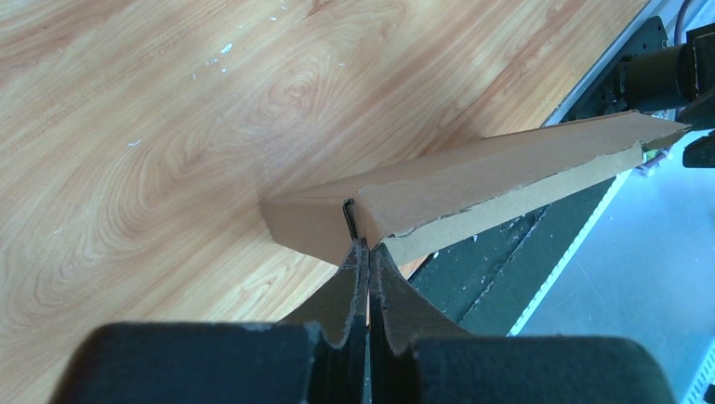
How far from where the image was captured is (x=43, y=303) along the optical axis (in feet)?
0.712

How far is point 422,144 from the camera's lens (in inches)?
12.68

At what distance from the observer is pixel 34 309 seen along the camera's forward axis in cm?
21.6

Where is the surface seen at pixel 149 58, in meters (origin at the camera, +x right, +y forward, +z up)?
(-0.119, 0.234, 0.083)

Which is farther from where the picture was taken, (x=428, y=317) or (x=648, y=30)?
(x=648, y=30)

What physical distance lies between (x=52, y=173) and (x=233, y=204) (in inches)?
3.72

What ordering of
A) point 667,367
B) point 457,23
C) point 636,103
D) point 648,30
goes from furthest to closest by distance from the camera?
1. point 667,367
2. point 648,30
3. point 636,103
4. point 457,23

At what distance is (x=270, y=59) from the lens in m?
0.265

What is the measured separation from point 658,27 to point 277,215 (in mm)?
503

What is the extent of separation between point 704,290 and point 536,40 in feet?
1.499

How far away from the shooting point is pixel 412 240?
138 mm

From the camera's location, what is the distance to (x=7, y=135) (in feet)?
0.681

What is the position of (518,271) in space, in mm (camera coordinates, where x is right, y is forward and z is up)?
(151, 371, -65)

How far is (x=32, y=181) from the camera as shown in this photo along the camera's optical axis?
0.213 metres

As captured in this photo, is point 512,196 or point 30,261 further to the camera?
point 30,261

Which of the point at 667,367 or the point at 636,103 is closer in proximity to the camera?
the point at 636,103

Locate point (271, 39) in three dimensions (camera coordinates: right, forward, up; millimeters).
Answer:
(-56, 264, 106)

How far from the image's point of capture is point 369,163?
30.1cm

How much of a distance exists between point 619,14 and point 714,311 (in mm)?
454

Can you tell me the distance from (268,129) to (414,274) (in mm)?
160

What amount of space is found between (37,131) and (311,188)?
150mm

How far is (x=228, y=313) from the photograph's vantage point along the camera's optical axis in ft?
0.855

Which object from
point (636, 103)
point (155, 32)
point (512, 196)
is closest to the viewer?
point (512, 196)
